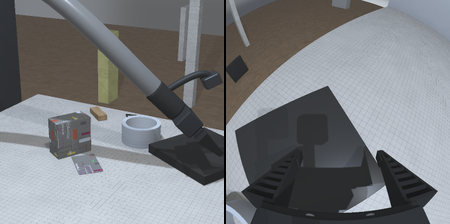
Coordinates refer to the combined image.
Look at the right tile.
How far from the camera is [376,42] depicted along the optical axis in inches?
12.51

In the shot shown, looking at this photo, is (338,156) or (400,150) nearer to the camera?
(338,156)

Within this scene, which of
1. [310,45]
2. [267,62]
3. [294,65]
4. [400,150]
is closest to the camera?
[400,150]

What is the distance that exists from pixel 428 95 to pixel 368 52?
19.1cm

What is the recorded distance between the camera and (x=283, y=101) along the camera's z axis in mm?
207

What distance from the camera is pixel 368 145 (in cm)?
18.4

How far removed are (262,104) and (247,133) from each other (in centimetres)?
6.6

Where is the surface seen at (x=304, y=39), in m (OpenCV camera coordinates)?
(-0.443, -0.943, 1.369)

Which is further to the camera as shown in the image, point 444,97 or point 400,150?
point 444,97

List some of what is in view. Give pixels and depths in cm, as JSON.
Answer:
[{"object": "box", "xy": [324, 148], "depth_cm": 15.7}]

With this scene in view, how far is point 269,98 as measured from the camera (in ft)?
0.68

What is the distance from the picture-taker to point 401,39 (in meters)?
0.35

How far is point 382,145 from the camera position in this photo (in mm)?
185

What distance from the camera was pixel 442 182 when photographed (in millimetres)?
154

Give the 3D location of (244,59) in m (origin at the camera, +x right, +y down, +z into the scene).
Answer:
(-1.244, -0.701, 1.187)

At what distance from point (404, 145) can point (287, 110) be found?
0.669 ft

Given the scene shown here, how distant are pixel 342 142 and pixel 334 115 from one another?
4.0 cm

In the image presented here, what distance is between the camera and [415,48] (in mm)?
340
